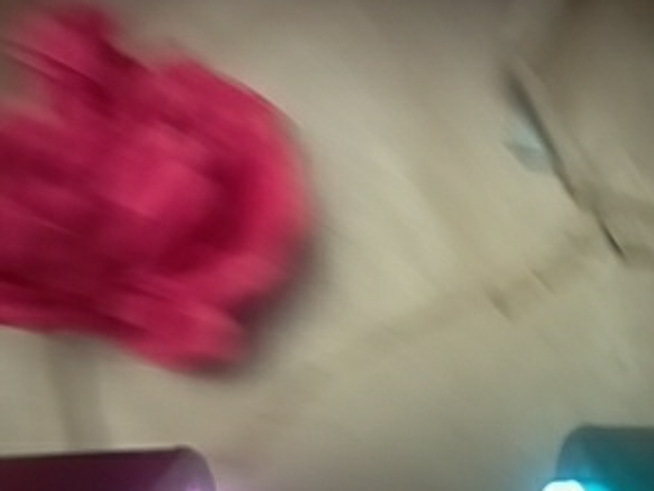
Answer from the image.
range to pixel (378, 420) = 13 cm
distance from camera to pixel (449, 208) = 14 cm
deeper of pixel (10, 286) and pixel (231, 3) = pixel (231, 3)
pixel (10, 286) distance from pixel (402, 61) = 8 cm
